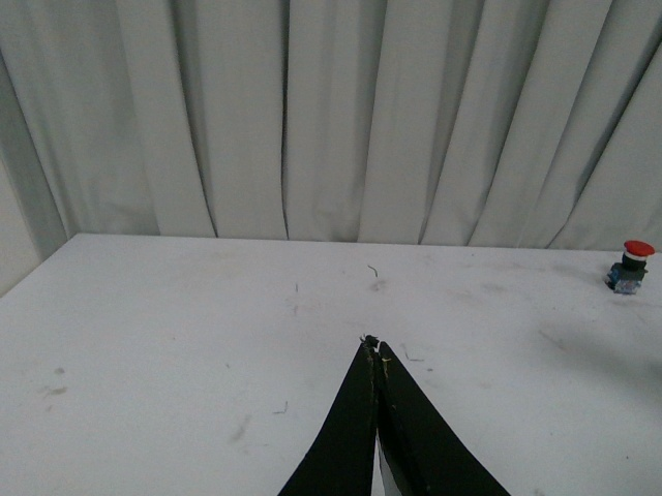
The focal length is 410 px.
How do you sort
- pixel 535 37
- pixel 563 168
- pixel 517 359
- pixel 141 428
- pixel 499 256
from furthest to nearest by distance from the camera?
pixel 499 256 → pixel 563 168 → pixel 535 37 → pixel 517 359 → pixel 141 428

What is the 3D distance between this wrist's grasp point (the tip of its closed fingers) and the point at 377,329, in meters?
0.437

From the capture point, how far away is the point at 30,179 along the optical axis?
2.005ft

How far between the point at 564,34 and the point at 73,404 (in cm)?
70.1

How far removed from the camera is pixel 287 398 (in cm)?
43.1

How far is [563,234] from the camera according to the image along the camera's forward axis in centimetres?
70.2

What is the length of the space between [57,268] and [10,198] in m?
0.115

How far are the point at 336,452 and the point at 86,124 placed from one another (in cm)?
67.4

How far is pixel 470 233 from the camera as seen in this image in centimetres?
70.6

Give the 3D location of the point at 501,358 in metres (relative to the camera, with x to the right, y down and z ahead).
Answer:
(0.204, 0.126, 0.494)

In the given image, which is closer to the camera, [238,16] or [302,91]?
[238,16]

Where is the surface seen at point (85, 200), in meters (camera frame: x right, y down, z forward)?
(-0.405, -0.087, 0.671)

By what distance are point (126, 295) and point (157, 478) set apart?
295 mm

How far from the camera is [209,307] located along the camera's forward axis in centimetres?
55.6

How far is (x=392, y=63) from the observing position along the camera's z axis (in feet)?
1.729

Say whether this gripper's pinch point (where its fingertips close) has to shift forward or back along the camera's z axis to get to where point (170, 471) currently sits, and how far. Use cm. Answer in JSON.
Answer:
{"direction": "forward", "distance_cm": 25.6}

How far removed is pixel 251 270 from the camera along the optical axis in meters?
0.635

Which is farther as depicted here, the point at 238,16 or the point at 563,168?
the point at 563,168

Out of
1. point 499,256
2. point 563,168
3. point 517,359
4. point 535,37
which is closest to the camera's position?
point 517,359

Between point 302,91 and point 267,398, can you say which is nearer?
point 267,398

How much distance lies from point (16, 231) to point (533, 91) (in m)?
0.749

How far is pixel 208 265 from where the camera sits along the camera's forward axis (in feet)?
2.106

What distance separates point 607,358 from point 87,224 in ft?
2.644

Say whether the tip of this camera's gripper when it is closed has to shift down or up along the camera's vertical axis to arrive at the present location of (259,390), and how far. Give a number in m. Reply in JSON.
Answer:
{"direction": "down", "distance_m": 0.124}

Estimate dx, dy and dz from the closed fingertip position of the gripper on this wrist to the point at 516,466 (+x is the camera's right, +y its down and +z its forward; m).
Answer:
(0.161, 0.174, 0.273)

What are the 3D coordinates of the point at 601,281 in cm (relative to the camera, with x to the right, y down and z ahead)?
(42.4, 4.4, 64.2)

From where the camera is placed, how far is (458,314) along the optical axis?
0.561 meters
